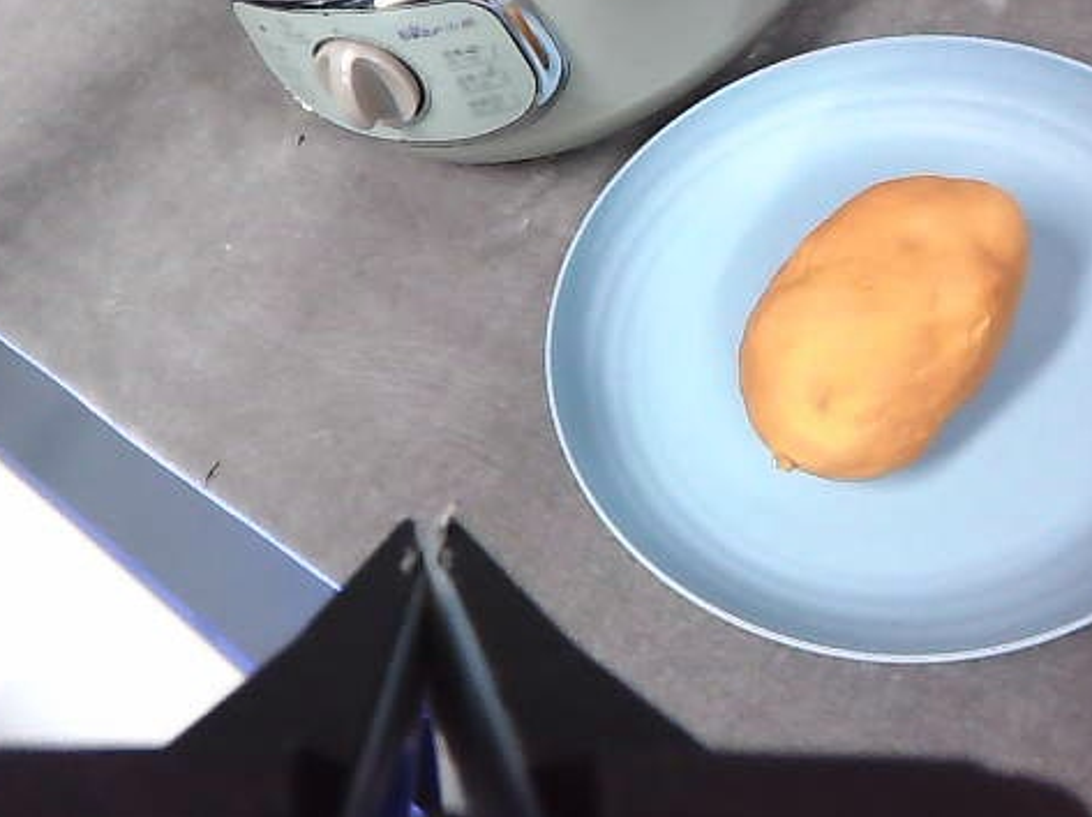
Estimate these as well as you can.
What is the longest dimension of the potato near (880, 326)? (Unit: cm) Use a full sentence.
The true length of the potato near (880, 326), not its pixel size, is 9.2 cm.

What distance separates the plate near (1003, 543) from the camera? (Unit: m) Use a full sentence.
Seen from the camera, the plate near (1003, 543) lies at a depth of 0.288 m.

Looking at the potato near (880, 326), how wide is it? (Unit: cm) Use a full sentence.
The real width of the potato near (880, 326) is roughly 6.0 cm.

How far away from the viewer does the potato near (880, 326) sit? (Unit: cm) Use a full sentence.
The estimated depth of the potato near (880, 326) from the camera is 27.3 cm.

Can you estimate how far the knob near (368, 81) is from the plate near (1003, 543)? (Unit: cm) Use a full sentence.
The real-world distance between the plate near (1003, 543) and the knob near (368, 81) is approximately 23.5 cm.

